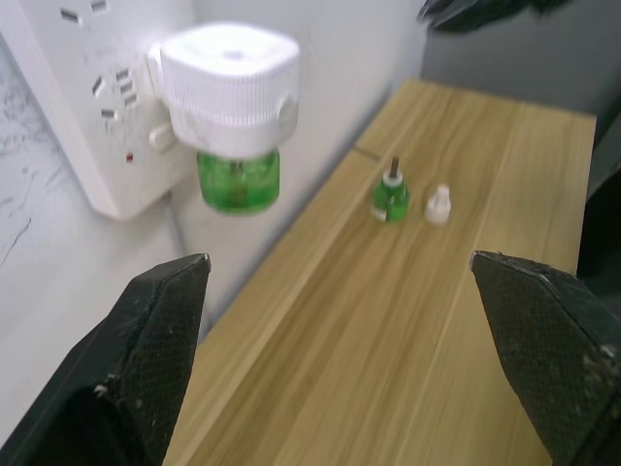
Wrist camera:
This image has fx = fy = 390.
width check, the white cap at column 439, row 204 vs 6 cm: is it wider
(yes/no) -> no
So how long's the white cap at column 439, row 204? -> approximately 4.6 cm
What is the depth value of the green bottle at column 236, row 186? -> approximately 19.0 cm
Measure the straight-line distance from the green bottle at column 236, row 186 to the white cap at column 439, row 204. -> approximately 30.7 cm
